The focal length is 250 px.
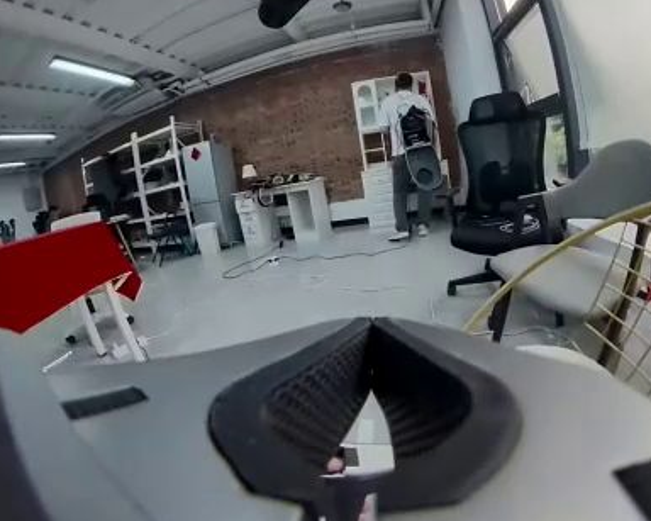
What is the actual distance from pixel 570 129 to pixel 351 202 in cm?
261.6

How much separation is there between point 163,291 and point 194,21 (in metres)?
2.86

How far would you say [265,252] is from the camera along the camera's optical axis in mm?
2978

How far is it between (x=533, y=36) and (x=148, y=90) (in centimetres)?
481.9

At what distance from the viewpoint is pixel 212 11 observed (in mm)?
1862

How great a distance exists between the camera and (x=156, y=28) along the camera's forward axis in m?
1.92

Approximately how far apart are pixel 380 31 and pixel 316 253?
104.73 inches

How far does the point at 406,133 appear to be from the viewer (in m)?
1.91

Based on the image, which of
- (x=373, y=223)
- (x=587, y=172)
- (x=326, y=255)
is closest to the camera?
(x=587, y=172)

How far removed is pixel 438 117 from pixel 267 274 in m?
2.66

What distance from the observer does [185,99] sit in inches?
135.39

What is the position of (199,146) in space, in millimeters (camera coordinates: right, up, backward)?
(-1722, 1406, -3062)

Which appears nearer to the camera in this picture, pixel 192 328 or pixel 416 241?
pixel 192 328

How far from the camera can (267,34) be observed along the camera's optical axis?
2523mm

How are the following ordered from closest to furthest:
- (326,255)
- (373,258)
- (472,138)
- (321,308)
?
(472,138), (321,308), (373,258), (326,255)

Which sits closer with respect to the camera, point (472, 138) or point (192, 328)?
point (472, 138)

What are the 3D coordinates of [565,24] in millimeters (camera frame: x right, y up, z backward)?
(1323, 1260, -633)

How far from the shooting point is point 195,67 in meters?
3.09

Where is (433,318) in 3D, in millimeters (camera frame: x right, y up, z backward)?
(520, -303, -1214)

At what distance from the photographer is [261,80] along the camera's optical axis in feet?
9.92

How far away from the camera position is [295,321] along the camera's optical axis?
1508 mm

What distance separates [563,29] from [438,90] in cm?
199.2

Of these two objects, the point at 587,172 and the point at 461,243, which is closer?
the point at 587,172
